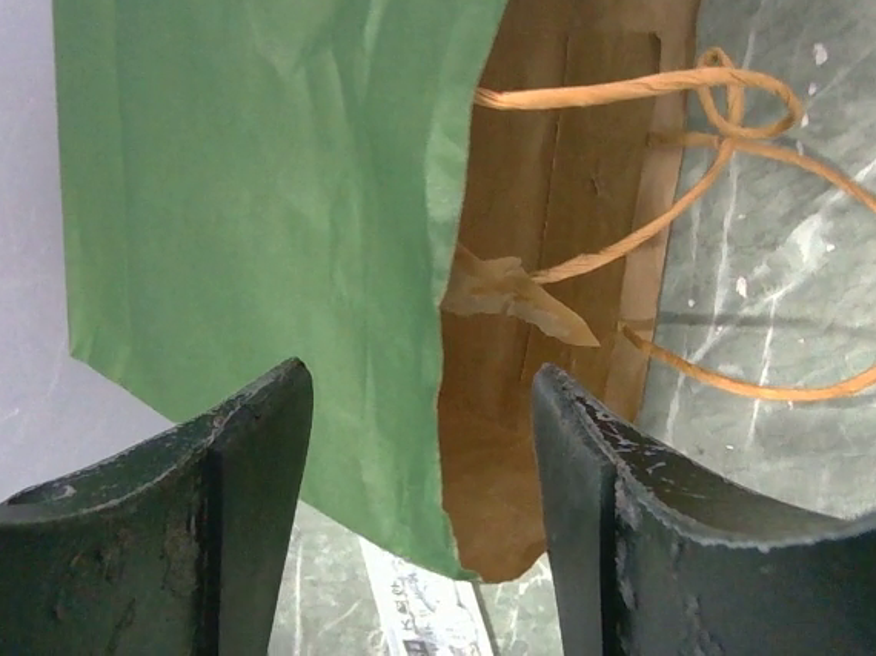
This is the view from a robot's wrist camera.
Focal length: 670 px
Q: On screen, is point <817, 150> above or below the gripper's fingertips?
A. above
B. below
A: A
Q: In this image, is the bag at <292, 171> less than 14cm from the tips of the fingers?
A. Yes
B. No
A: A
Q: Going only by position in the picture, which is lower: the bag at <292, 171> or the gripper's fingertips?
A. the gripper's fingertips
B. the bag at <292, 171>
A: A
